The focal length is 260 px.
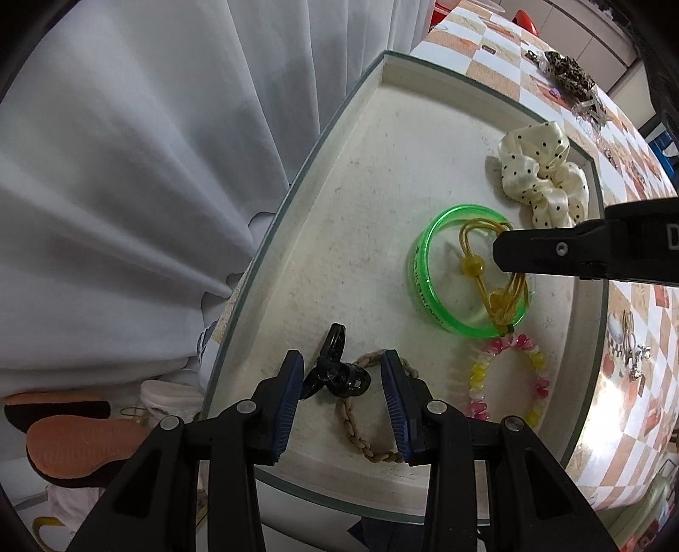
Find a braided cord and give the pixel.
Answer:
(361, 429)

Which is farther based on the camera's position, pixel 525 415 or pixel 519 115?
pixel 519 115

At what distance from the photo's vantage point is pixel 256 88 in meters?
0.343

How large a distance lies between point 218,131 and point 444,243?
1.427ft

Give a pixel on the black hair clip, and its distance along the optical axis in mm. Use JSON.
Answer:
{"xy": [335, 374], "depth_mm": 119}

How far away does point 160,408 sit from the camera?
1.446 feet

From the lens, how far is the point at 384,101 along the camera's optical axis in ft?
0.552

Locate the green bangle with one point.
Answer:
(425,297)

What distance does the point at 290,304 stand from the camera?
0.141 metres

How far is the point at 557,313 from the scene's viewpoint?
137mm

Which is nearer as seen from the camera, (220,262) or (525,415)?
(525,415)

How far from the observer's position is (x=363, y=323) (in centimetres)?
13.8

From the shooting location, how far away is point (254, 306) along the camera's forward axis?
0.123 metres

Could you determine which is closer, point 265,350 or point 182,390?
point 265,350

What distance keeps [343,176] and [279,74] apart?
390 mm

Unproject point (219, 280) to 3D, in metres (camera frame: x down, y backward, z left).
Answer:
(-0.022, -0.637, 0.321)

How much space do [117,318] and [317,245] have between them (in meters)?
0.443

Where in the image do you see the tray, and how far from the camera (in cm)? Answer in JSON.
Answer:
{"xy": [323, 221], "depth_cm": 15.0}

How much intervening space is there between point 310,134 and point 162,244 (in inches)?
16.73

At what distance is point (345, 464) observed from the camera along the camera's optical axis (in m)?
0.124

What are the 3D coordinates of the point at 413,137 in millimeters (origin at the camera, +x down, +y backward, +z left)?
(-109, -161, -52)
